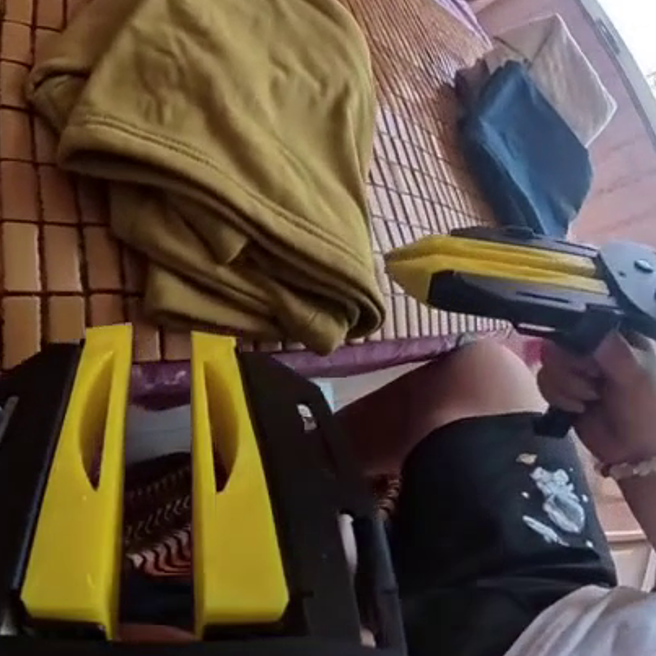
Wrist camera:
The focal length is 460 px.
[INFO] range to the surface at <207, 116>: 0.262m
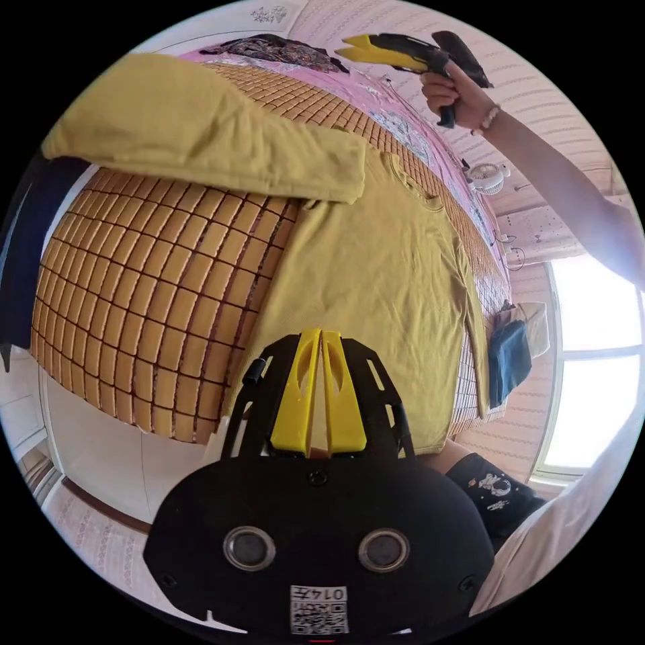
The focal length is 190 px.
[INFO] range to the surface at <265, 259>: 0.207m
